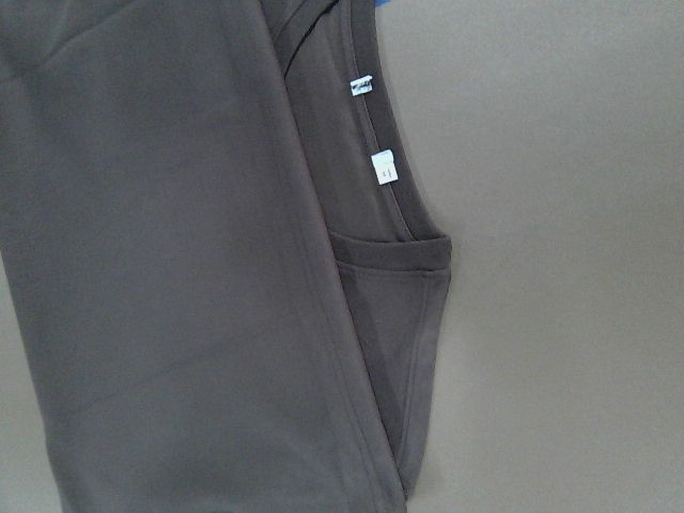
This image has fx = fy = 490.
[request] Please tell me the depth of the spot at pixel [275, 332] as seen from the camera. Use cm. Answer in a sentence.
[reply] From the lens, the spot at pixel [275, 332] is about 32.6 centimetres away.
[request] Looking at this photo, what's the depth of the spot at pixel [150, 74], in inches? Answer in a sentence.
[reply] Looking through the camera, the spot at pixel [150, 74] is about 14.2 inches away.
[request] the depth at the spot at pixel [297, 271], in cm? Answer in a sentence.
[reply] The camera is separated from the spot at pixel [297, 271] by 32.0 centimetres.
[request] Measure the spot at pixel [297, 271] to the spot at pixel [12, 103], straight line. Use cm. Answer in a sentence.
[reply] A straight line from the spot at pixel [297, 271] to the spot at pixel [12, 103] would be 29.2 centimetres long.
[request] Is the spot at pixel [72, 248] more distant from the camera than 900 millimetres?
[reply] No
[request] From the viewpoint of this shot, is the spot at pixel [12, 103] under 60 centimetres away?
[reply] Yes
